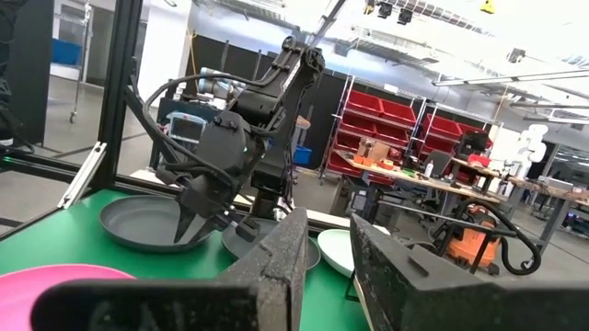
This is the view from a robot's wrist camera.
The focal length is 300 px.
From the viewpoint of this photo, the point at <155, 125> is 60.0 cm away.
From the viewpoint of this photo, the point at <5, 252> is 37.2 cm away.
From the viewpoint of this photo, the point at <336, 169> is 349.8 cm away.
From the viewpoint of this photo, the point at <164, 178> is 45.0 cm away.
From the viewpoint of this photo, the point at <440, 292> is 5.1 cm away.
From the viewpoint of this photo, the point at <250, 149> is 42.1 cm away.
